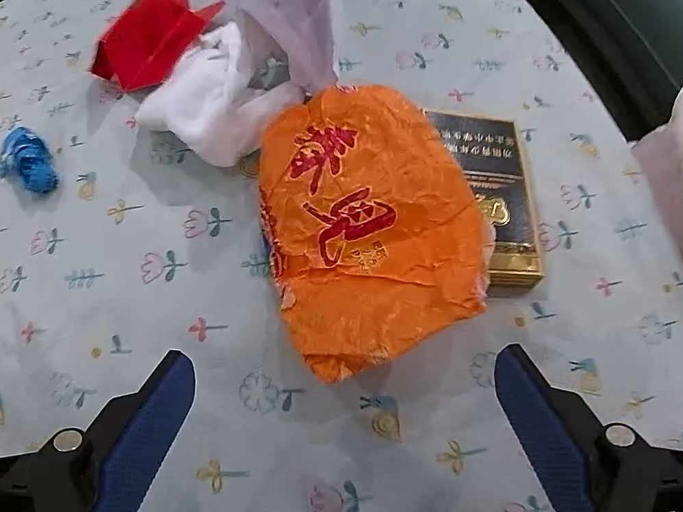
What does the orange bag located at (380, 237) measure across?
3.5 inches
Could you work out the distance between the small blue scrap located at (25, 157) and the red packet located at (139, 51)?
4.0 inches
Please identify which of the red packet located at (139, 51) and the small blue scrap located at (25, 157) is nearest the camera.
the small blue scrap
